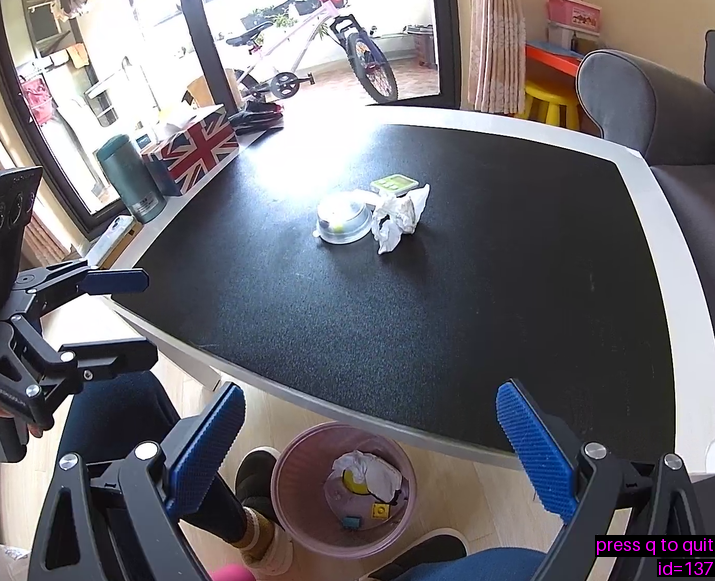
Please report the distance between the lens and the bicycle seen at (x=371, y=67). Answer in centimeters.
That's 143.9 centimeters.
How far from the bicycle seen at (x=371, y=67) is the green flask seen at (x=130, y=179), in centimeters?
They're about 154.1 centimeters apart.
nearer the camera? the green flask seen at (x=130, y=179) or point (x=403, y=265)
Point (x=403, y=265), by the look of it.
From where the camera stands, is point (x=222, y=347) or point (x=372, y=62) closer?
Point (x=222, y=347), it seems.
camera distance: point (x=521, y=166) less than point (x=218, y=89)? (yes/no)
yes
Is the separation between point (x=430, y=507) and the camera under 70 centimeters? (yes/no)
yes
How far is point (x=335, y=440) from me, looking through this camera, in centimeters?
I'd say 49.4 centimeters.
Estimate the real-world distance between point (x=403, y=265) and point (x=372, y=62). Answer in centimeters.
Just about 171.4 centimeters.
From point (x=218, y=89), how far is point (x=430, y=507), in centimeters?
164.3 centimeters or so.
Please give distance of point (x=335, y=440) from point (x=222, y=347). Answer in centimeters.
My estimate is 31.5 centimeters.
